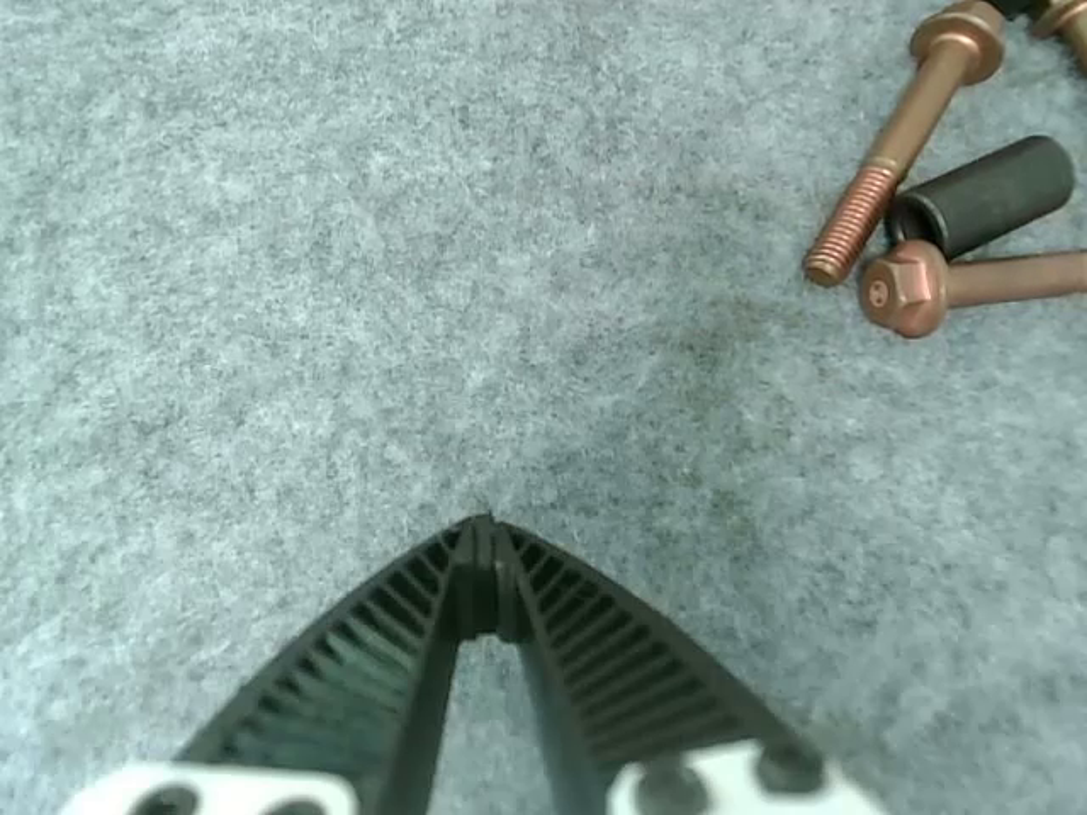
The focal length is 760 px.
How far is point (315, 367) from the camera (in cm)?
16.5
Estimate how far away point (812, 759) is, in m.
0.07
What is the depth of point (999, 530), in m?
0.16
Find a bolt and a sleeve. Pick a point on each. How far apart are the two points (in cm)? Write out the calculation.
Bolt: at (899, 146), depth ≈ 17.4 cm
Sleeve: at (985, 197), depth ≈ 16.2 cm
Offset across the image ≈ 1.9 cm
Depth offset = 17.4 - 16.2 = 1.2 cm
Distance = √(offset across the image² + depth offset²) = √(1.9² + 1.2²) = 2.2 cm
